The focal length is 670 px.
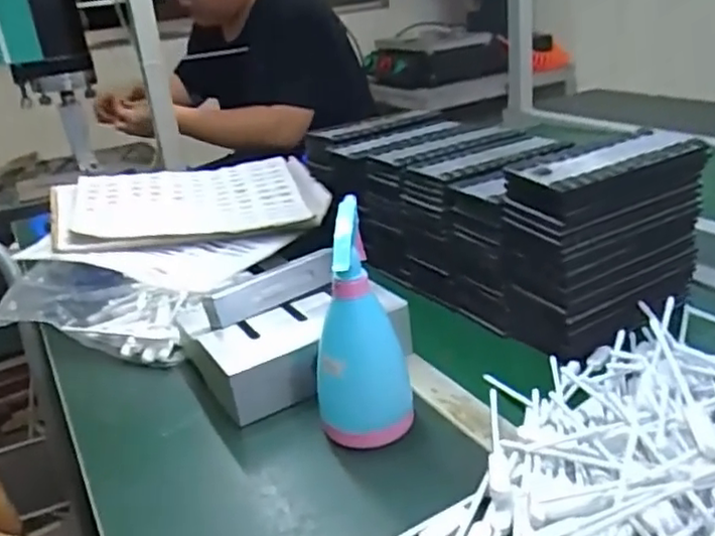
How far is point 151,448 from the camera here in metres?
0.65

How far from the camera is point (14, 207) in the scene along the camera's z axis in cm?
132.2

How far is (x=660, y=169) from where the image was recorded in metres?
0.65

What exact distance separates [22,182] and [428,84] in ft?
4.13

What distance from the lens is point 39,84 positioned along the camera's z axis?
4.486ft

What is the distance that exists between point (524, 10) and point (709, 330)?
117.3cm

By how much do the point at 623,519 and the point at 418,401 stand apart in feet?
0.78

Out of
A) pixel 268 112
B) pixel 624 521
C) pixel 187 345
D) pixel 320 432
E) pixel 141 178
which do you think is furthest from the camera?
pixel 268 112

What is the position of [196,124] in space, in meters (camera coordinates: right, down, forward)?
(-0.331, -0.295, 1.385)

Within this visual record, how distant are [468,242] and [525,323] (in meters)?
0.11

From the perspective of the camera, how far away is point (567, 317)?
2.128 ft

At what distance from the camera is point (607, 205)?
2.058 feet

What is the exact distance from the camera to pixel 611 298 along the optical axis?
673mm

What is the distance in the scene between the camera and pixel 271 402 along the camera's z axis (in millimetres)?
635

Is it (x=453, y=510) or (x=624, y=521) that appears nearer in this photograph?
(x=624, y=521)

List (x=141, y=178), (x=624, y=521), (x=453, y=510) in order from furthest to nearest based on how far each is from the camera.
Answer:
(x=141, y=178) > (x=453, y=510) > (x=624, y=521)

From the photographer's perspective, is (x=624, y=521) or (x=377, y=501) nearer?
(x=624, y=521)

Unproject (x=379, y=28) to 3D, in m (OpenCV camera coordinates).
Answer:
(0.085, -0.937, 2.636)

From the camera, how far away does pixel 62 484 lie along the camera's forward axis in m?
1.01

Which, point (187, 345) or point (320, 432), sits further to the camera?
point (187, 345)

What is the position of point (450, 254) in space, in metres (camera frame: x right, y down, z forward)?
(0.105, -0.015, 0.762)

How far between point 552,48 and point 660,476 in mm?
2355

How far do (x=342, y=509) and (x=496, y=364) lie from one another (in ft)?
0.90
